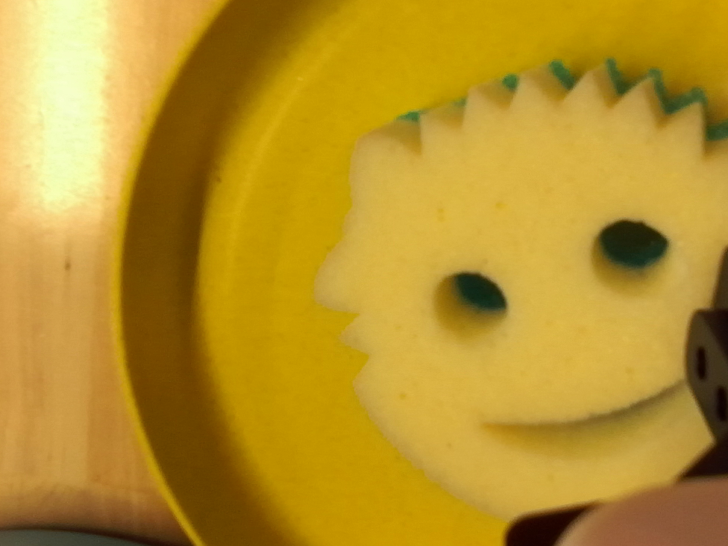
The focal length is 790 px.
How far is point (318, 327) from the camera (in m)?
0.216
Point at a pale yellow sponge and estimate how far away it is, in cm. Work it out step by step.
Position in the image: (557, 198)
Edge pixels: (459, 497), (612, 65)
Size in the image = sqrt((612 - 459)^2 + (497 - 65)^2) = 458 px
Actual size: about 9.8 cm
Depth = focal length * actual size / size in the image = 790 * 9.8 / 458 = 16.9 cm
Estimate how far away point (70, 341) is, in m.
0.227
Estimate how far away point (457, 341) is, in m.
0.168
